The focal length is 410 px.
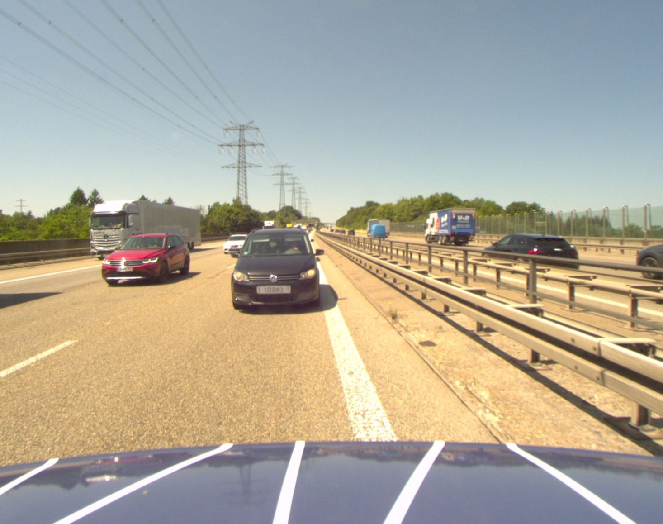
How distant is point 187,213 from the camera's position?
121 feet

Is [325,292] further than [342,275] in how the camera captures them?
No

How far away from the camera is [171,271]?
44.8ft

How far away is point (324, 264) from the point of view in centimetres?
2012

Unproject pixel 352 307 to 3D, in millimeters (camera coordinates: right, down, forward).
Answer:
(402, 960, 8962)

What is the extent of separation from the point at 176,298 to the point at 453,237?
37.2 m

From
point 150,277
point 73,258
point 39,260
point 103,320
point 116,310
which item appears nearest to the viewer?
point 103,320

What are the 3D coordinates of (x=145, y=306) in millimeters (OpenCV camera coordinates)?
(-4451, 1039, 9511)

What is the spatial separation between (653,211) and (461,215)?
15060mm

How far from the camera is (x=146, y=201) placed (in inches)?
1115

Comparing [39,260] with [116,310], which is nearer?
[116,310]

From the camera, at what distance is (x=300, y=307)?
29.8 feet

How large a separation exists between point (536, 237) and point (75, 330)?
45215 mm

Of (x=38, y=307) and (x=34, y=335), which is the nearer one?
(x=34, y=335)

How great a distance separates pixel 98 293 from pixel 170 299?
296cm

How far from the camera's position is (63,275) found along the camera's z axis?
55.6 feet

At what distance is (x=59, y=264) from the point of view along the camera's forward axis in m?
23.7

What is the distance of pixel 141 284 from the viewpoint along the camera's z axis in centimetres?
1352

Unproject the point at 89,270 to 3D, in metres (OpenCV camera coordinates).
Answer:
(-12.00, 0.41, 19.42)

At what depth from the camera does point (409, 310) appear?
8.13 m

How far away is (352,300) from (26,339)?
6.45 metres

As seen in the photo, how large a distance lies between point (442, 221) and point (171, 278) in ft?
121

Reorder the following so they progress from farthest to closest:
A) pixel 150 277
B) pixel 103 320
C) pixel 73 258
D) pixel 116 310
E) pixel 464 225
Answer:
pixel 464 225 > pixel 73 258 > pixel 150 277 > pixel 116 310 > pixel 103 320
